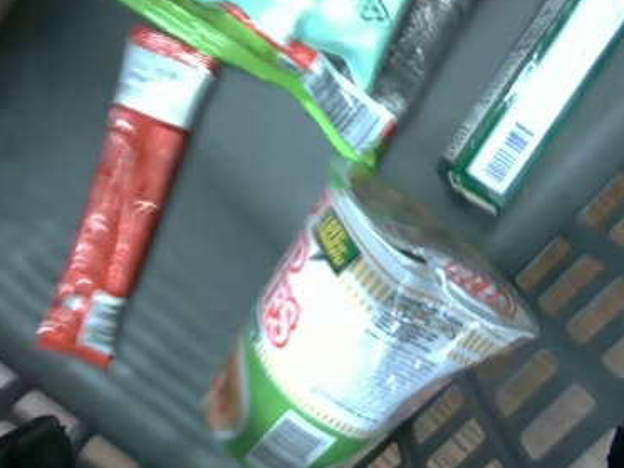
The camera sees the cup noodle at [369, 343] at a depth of 16 centimetres.
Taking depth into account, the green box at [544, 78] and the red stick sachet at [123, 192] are 17 centimetres apart.
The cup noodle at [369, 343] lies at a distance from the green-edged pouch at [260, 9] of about 11 centimetres.
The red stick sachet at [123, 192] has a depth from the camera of 23 centimetres.
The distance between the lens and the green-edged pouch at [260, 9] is 18 centimetres.
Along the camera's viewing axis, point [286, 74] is 21 centimetres out.
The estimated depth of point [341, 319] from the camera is 16 centimetres.
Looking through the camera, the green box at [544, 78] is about 19 centimetres away.
